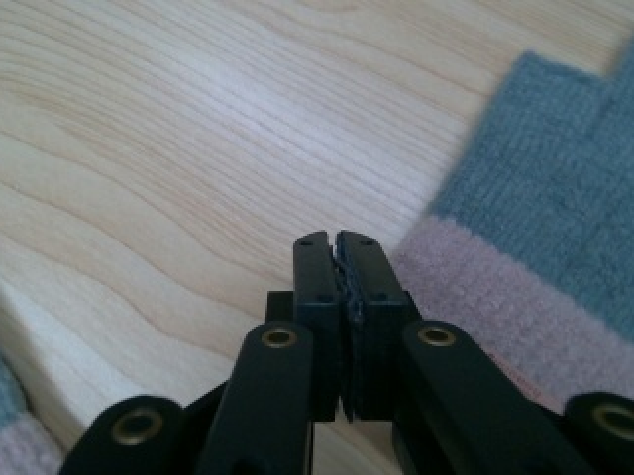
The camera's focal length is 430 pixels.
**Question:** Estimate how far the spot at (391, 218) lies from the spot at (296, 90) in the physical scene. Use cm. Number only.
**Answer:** 5.5

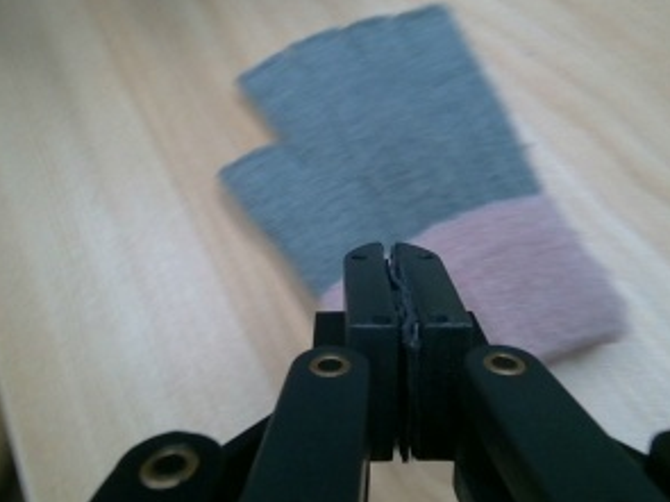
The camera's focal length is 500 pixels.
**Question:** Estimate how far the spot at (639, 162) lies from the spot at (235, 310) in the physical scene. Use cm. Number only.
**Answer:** 15.3

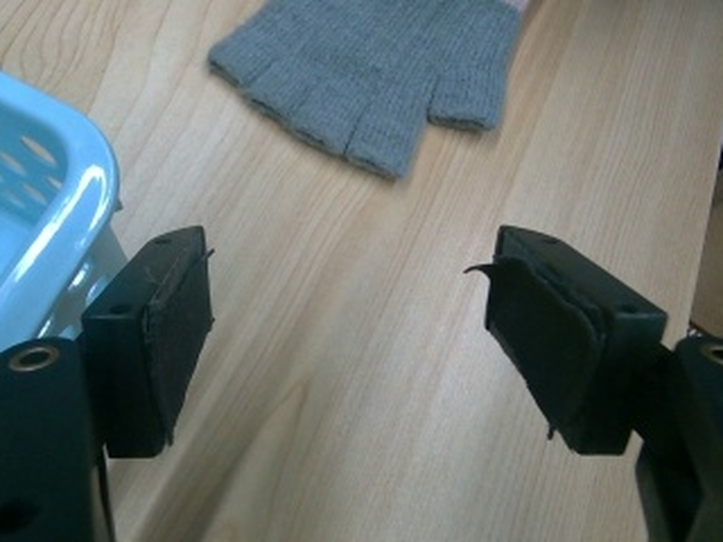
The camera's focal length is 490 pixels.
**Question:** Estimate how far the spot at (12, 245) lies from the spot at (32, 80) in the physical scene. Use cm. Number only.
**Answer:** 6.9

